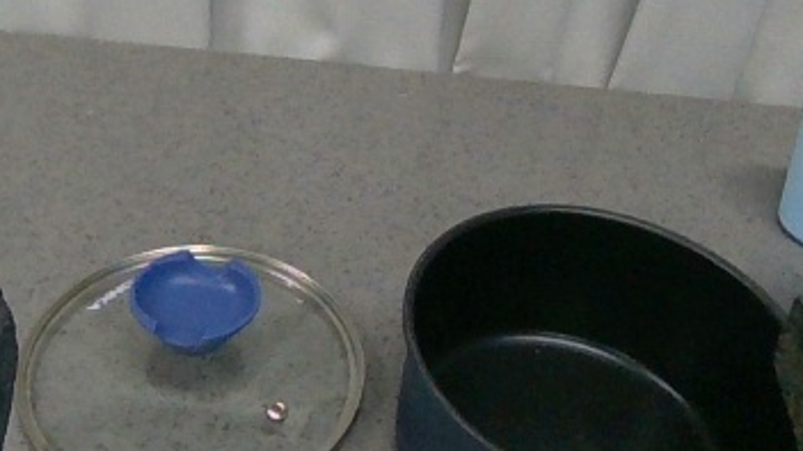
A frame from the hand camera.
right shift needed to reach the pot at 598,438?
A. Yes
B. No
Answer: A.
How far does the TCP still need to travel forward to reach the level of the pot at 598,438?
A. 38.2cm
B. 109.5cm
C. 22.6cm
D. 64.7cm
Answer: C.
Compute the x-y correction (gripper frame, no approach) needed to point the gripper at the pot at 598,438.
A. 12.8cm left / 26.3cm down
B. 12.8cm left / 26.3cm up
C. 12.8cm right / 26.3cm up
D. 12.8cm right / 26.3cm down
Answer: D.
